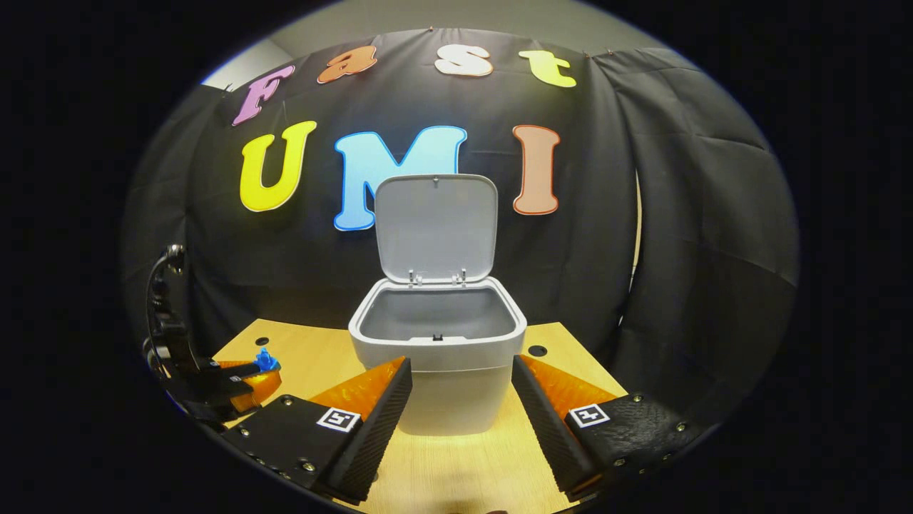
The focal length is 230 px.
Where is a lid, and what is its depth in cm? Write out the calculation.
Pixel: (436, 209)
Endpoints: (375, 228), (496, 228)
Apparent size = 496 − 375 = 121 px
Actual size ≈ 19.2 cm
Depth = focal length × actual size / apparent size = 230 × 19.2 / 121 = 36.5 cm
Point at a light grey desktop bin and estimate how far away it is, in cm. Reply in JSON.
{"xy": [439, 315], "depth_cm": 41.1}
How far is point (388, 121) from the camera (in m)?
0.46
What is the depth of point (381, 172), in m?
0.49
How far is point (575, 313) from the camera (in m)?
0.68
